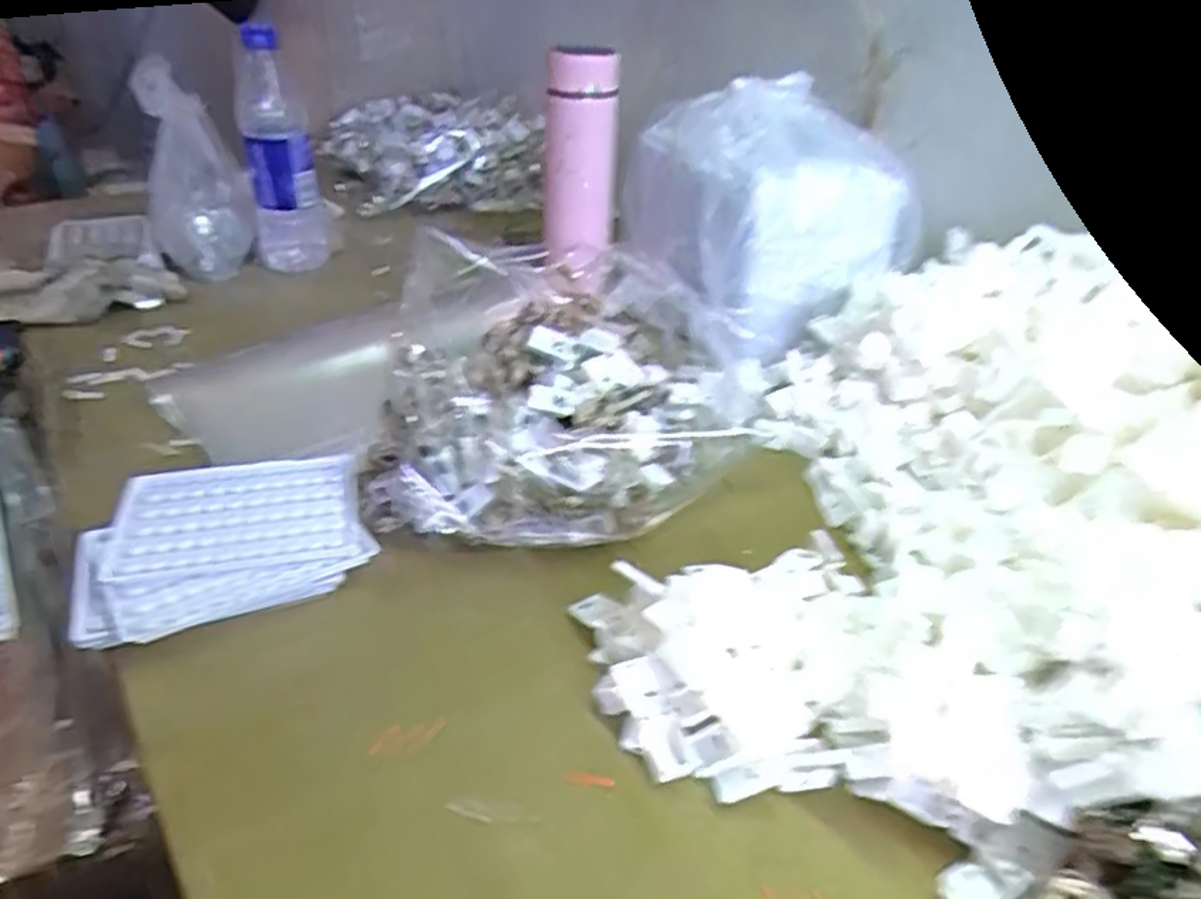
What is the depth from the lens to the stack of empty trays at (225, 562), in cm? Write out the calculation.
Opposite edges: (69, 629), (380, 546)
Real span across the view ≈ 18.3 cm
Apparent span = sqrt((380 - 69)^2 + (629 - 546)^2) = 322 px
Focal length ≈ 830 px
Distance from the camera = focal length * real span / apparent span = 830 * 18.3 / 322 = 47.2 cm
